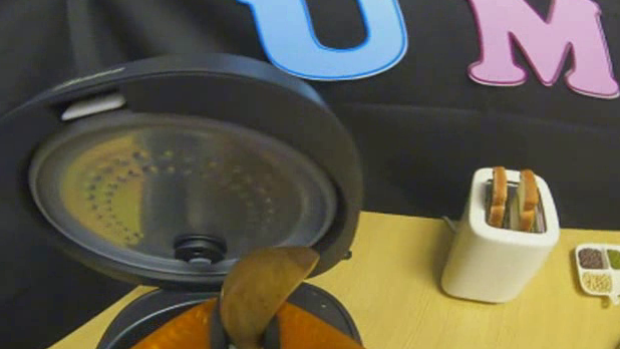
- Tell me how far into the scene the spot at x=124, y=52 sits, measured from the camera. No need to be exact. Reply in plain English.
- Maybe 60 centimetres.
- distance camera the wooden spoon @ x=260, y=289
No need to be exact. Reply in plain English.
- I'd say 12 centimetres.
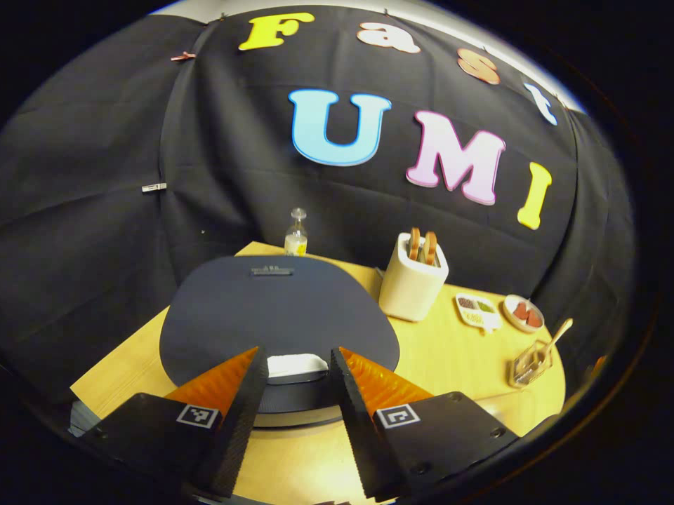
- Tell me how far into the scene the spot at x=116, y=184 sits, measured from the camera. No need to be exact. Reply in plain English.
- Maybe 45 centimetres.
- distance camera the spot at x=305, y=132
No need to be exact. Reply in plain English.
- I'd say 65 centimetres.
